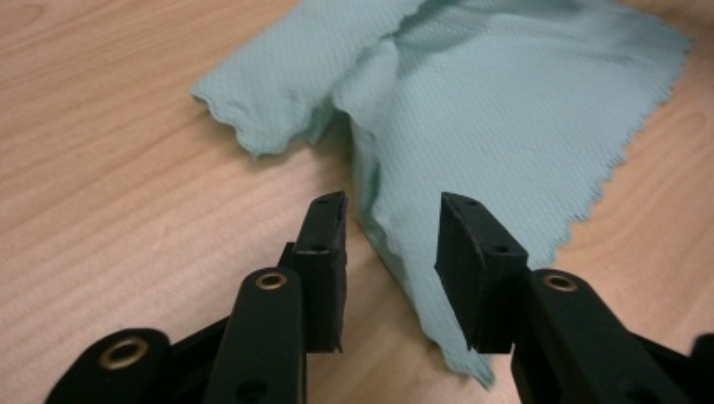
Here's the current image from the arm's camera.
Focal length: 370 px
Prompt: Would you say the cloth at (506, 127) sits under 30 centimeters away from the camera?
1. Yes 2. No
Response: 1.

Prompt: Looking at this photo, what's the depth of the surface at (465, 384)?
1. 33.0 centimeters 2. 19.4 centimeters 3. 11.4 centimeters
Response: 3.

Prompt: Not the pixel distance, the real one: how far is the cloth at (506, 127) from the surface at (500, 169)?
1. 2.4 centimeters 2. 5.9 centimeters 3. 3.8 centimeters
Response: 1.

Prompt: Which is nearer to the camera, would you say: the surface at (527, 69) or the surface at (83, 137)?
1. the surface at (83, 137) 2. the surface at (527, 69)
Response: 1.

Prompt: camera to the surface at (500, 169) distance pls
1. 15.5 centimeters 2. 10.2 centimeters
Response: 1.

